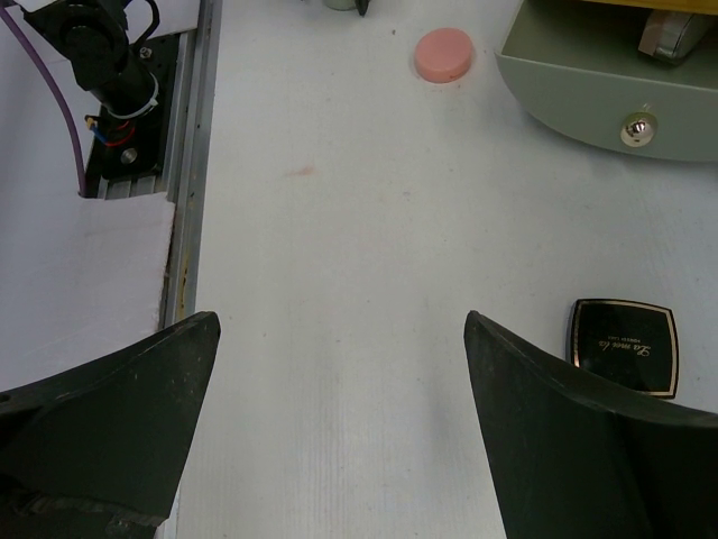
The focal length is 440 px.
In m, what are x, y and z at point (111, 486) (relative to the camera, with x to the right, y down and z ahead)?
(-0.050, 0.042, 0.087)

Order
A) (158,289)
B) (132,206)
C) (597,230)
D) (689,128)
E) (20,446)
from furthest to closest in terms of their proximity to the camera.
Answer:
(132,206) > (158,289) > (597,230) > (689,128) > (20,446)

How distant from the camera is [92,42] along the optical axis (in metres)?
0.401

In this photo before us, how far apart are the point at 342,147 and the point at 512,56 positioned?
17.3 centimetres

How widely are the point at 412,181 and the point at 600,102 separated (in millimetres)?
158

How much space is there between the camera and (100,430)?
8.3 centimetres

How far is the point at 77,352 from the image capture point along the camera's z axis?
41.0 centimetres

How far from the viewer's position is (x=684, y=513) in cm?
5.6

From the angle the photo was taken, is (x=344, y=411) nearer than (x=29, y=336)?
Yes

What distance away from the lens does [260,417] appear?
0.354 meters

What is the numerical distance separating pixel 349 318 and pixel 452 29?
30.2 cm

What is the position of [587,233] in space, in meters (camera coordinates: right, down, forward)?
(0.182, -0.034, 0.349)

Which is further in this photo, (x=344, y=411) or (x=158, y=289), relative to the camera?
(x=158, y=289)

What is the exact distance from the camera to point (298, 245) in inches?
15.81

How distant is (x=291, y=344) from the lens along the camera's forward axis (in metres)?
0.370

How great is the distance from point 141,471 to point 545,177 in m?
0.367

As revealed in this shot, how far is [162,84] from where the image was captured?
1.666 ft

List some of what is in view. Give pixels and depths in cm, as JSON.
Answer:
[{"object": "black-gold compact", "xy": [623, 347], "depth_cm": 29.8}]
